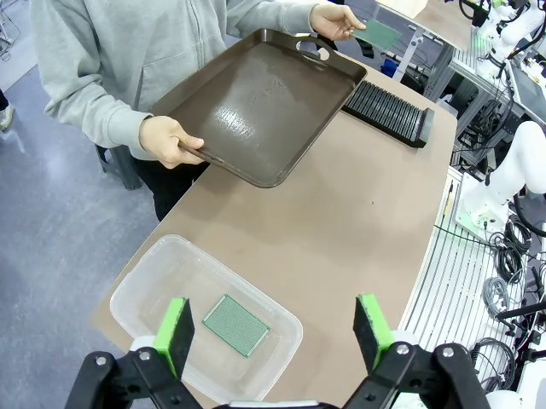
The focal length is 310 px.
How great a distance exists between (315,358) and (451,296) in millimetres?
528

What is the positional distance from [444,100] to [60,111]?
7.826 feet

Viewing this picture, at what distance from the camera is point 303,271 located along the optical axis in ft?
2.203

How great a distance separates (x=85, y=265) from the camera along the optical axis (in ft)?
4.663

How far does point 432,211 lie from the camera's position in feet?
2.595

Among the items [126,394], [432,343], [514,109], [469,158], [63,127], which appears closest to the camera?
[126,394]

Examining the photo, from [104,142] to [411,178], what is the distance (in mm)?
792

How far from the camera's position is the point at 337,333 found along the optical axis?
61.5cm

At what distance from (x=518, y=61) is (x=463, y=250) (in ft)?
6.659

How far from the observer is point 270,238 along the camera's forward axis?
0.699m

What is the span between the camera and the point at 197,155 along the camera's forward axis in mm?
513

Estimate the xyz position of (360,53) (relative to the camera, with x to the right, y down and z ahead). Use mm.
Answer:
(843, -1505, 2649)

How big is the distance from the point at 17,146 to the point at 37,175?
15.94 inches

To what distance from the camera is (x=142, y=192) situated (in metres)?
1.670

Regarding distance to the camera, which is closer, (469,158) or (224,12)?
(224,12)

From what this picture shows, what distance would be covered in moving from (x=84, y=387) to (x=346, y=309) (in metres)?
0.634

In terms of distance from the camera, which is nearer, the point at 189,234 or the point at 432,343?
the point at 189,234

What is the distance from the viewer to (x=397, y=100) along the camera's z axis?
0.957m

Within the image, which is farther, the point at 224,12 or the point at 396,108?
the point at 396,108

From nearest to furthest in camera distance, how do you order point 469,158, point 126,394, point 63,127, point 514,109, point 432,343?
point 126,394
point 432,343
point 514,109
point 63,127
point 469,158

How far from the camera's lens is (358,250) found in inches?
27.99

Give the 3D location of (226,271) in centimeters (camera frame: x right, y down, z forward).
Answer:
(-8.6, 11.5, 55.0)

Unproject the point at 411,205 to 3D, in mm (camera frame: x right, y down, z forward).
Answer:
(379, -7, 788)
